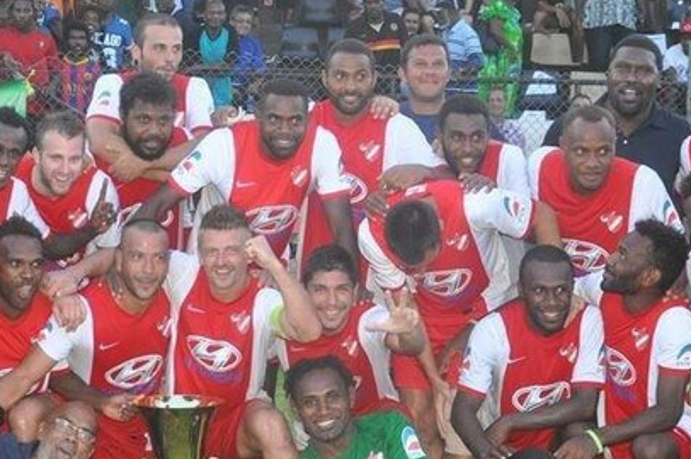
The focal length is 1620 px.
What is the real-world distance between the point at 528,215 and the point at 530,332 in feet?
1.97

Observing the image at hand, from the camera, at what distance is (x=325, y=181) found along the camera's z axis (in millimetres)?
7711

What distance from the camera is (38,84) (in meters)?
12.3

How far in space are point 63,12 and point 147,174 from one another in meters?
8.32

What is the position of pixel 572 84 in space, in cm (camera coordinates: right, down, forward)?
(180, -116, 1303)

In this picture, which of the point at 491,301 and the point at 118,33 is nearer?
the point at 491,301

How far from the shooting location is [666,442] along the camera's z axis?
272 inches

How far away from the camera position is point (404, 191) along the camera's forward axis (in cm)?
743

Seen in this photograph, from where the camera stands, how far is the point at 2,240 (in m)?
6.80

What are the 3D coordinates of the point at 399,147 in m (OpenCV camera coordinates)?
(0.26, -0.40, 7.90)

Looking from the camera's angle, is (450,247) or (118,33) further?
(118,33)

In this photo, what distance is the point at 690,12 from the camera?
17421mm

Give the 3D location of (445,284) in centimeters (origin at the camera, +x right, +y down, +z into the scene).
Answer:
(47, 26, 767)

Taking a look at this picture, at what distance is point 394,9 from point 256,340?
32.2 feet

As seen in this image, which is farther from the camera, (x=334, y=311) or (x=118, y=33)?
(x=118, y=33)

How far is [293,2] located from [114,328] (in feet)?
37.4

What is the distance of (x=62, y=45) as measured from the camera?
1405 centimetres

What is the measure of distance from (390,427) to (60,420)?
1349 millimetres

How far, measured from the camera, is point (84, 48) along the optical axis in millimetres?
13724

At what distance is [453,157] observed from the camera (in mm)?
7709

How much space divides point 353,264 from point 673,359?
4.78ft
